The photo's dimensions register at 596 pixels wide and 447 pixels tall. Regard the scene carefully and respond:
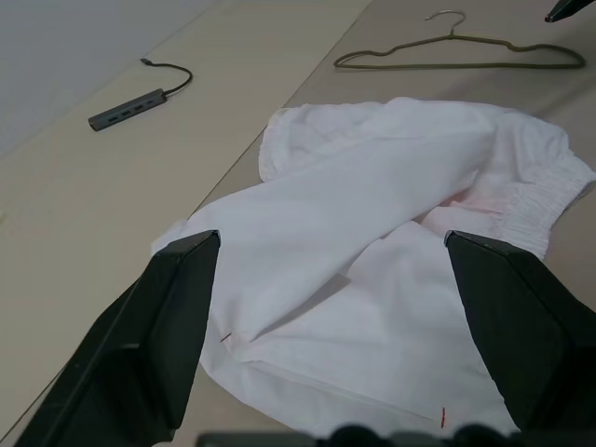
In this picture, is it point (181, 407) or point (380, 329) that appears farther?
point (380, 329)

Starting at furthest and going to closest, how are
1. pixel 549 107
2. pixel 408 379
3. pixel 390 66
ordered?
1. pixel 390 66
2. pixel 549 107
3. pixel 408 379

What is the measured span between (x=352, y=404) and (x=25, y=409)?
0.24m

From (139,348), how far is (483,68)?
0.49 metres

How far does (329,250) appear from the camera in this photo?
10.69 inches

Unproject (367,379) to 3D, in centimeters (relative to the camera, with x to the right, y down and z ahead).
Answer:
(4.2, 9.2, 21.8)

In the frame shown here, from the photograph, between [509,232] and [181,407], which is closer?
[181,407]

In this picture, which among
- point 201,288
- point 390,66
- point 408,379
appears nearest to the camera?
point 201,288

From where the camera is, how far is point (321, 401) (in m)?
0.21

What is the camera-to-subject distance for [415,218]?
28.4 centimetres

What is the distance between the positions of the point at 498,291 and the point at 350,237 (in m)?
0.20

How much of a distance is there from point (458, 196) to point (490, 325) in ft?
0.77

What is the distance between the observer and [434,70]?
457mm

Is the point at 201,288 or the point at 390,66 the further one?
the point at 390,66

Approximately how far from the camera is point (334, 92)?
0.48m

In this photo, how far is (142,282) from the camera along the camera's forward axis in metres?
0.07

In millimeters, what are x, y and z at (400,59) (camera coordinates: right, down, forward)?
(141, -224, 497)

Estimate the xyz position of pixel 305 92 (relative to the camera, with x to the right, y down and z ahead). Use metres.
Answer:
(0.013, -0.178, 0.496)

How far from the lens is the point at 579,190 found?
0.27 m

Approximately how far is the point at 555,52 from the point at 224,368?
0.49 m

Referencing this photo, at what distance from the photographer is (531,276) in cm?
7.2

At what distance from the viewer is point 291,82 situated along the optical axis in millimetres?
527

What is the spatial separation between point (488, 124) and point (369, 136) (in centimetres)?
10.0
